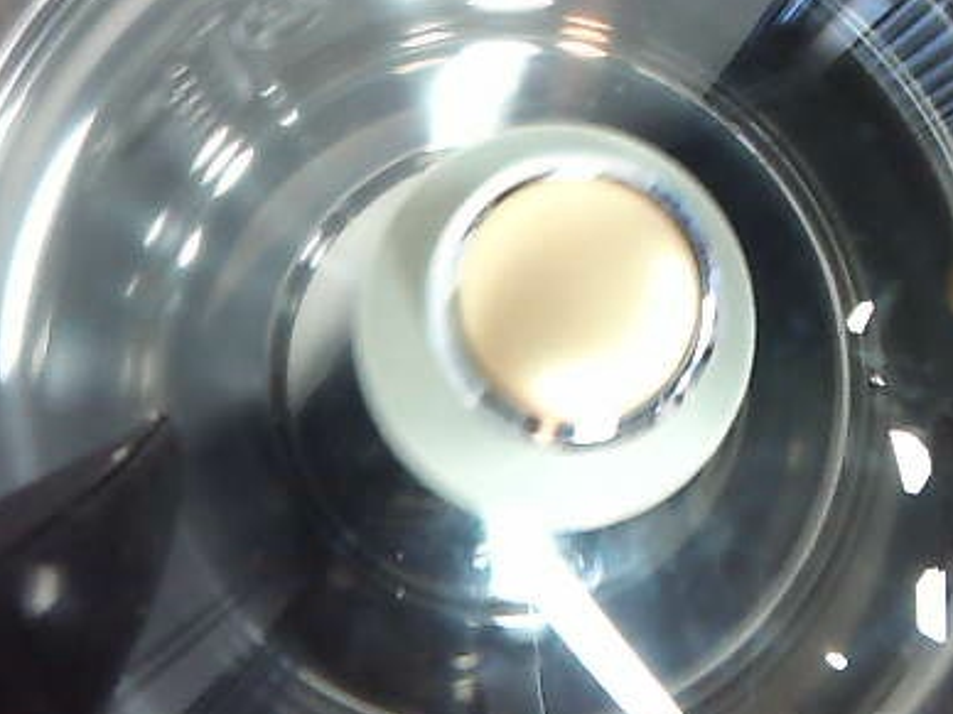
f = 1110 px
How wide do my fingers need to spread to hold the knob seen at (573, 317)? Report lengths in cm.
3.9 centimeters

What's the camera depth reading for the knob seen at (573, 317)? Report lengths in cm.
17.4 centimeters

